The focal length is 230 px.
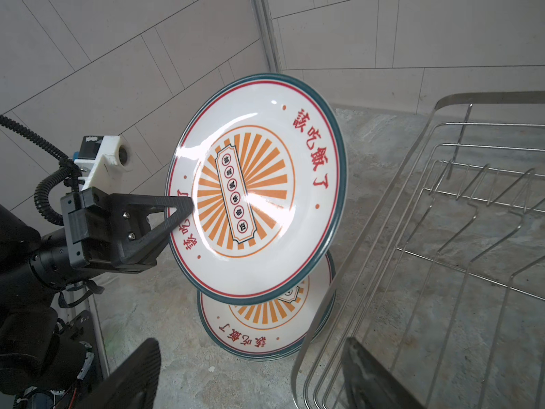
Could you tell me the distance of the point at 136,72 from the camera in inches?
20.11

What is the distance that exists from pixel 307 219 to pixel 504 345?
0.246m

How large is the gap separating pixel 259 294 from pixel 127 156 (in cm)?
21.9

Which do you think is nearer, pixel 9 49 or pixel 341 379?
pixel 341 379

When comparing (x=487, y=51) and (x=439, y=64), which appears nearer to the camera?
(x=487, y=51)

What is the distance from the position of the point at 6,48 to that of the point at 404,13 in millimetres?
716

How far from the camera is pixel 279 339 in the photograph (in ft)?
0.875

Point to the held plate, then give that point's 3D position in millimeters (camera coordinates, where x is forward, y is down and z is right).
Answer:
(259, 191), at (198, -10, -13)

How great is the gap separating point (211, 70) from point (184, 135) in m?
0.481

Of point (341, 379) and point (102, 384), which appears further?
point (341, 379)

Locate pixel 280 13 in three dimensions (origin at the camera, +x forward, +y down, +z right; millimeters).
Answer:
(639, -466, 14)

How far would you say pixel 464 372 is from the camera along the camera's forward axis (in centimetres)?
23.8

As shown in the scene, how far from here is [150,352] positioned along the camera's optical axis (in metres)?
0.075

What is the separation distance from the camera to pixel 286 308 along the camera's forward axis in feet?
0.977

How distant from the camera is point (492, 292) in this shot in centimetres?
27.9

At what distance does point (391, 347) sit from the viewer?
0.861 feet

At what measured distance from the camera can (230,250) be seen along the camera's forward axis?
0.650ft

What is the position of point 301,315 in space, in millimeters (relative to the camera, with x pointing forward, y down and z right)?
(289, 132, 34)
